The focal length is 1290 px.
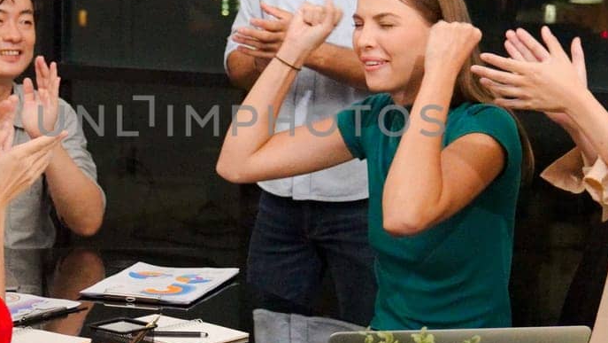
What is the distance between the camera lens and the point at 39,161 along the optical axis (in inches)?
91.8

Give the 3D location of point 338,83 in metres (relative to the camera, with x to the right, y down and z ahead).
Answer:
(0.09, -0.22, 3.23)

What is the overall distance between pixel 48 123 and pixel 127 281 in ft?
1.73

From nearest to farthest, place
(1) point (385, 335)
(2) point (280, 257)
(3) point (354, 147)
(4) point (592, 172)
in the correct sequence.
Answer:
(1) point (385, 335) → (4) point (592, 172) → (3) point (354, 147) → (2) point (280, 257)

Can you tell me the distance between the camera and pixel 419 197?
239cm

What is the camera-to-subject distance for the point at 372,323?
2752mm

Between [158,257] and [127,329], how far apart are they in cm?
205

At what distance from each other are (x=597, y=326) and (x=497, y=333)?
64 centimetres

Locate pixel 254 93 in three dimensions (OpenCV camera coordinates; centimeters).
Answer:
(-11, -18, 296)

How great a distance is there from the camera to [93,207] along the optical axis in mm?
3224

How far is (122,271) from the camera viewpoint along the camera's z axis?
284 centimetres

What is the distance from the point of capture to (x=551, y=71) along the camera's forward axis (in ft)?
7.18

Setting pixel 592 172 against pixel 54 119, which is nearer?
pixel 592 172

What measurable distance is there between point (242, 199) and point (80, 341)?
6.70ft

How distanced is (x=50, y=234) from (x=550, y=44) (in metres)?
1.58

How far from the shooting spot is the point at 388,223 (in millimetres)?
2414

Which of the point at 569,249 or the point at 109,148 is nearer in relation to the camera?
the point at 569,249

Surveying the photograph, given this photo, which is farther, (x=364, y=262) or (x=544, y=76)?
(x=364, y=262)

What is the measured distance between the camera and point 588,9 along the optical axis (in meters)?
3.65

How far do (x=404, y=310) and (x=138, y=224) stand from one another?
2.17 m

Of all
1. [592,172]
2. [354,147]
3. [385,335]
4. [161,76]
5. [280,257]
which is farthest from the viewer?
[161,76]

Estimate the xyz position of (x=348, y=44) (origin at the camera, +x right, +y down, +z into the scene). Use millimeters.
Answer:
(113, -323, 3288)

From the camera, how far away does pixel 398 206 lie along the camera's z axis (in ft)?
7.85
